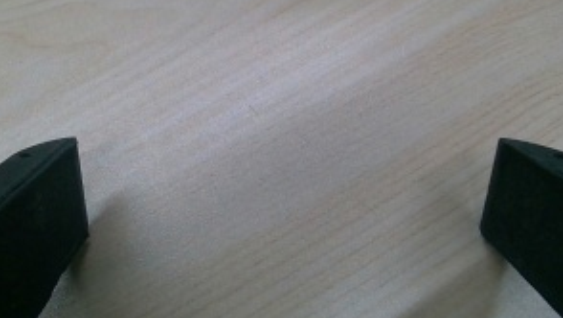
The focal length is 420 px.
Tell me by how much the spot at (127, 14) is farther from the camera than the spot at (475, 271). 2 centimeters
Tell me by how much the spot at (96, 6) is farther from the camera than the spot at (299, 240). 2 centimeters
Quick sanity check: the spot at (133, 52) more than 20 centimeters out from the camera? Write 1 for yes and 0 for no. 0
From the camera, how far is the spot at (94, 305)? 9 centimeters
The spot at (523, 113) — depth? 12 centimeters
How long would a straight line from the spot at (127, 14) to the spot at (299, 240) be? 9 centimeters
